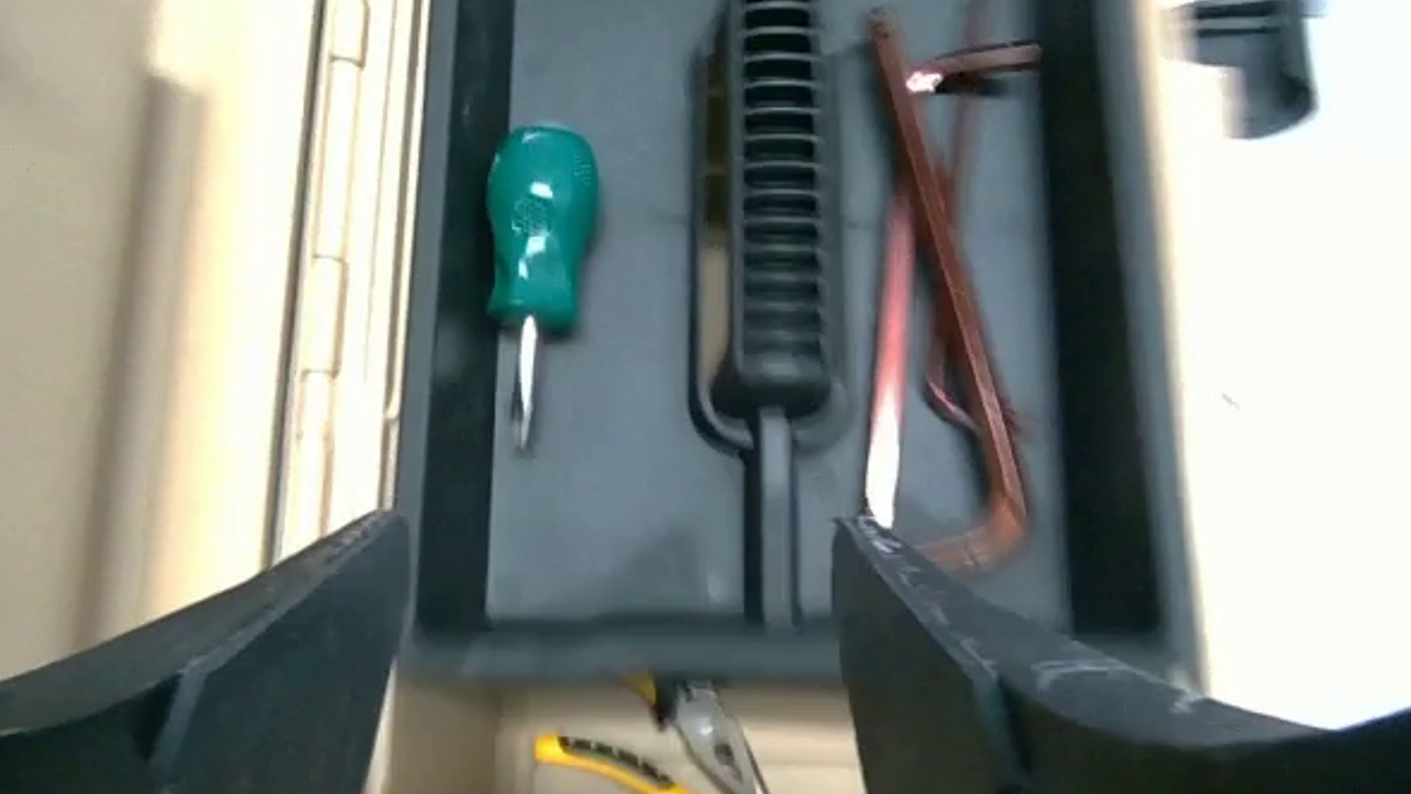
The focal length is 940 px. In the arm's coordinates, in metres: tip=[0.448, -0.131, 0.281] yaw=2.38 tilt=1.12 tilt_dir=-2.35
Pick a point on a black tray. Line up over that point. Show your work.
Black tray: at (579, 558)
Going straight down, the gripper lands at: (618, 593)
Gap right in the picture ≈ -0.011 m
Gap up in the picture ≈ 0.010 m
Picture right, in the arm's axes = (cos(yaw), sin(yaw)) = (cos(2.38), sin(2.38)) = (-0.724, 0.690)
Picture up, in the arm's axes = (-sin(yaw), cos(yaw)) = (-0.690, -0.724)
Move = gap right × picture right + gap up × picture up = -0.011 × (-0.724, 0.690) + 0.010 × (-0.690, -0.724) = (0.001, -0.015) m
Goal = tip + move = (0.448, -0.131) + (0.001, -0.015) = (0.449, -0.146) m
Length of the move = √(0.001² + (-0.015)²) = 0.015 m
Lined up already (within 0.02 m)? 0.015 < 0.02, so yes
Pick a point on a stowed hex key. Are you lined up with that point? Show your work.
Stowed hex key: at (993, 539)
Going straight down, the gripper lands at: (618, 593)
Gap right in the picture ≈ 0.109 m
Gap up in the picture ≈ 0.015 m
Picture right, in the arm's axes = (cos(yaw), sin(yaw)) = (cos(2.38), sin(2.38)) = (-0.724, 0.690)
Picture up, in the arm's axes = (-sin(yaw), cos(yaw)) = (-0.690, -0.724)
Move = gap right × picture right + gap up × picture up = 0.109 × (-0.724, 0.690) + 0.015 × (-0.690, -0.724) = (-0.089, 0.064) m
Goal = tip + move = (0.448, -0.131) + (-0.089, 0.064) = (0.359, -0.067) m
Length of the move = √((-0.089)² + 0.064²) = 0.110 m
Lined up (within 0.02 m)? 0.110 ≥ 0.02, so no
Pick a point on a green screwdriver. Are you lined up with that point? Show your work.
Green screwdriver: at (541, 182)
Going straight down, the gripper lands at: (618, 593)
Gap right in the picture ≈ -0.024 m
Gap up in the picture ≈ 0.118 m
Picture right, in the arm's axes = (cos(yaw), sin(yaw)) = (cos(2.38), sin(2.38)) = (-0.724, 0.690)
Picture up, in the arm's axes = (-sin(yaw), cos(yaw)) = (-0.690, -0.724)
Move = gap right × picture right + gap up × picture up = -0.024 × (-0.724, 0.690) + 0.118 × (-0.690, -0.724) = (-0.064, -0.102) m
Goal = tip + move = (0.448, -0.131) + (-0.064, -0.102) = (0.384, -0.233) m
Length of the move = √((-0.064)² + (-0.102)²) = 0.120 m
Lined up (within 0.02 m)? 0.120 ≥ 0.02, so no
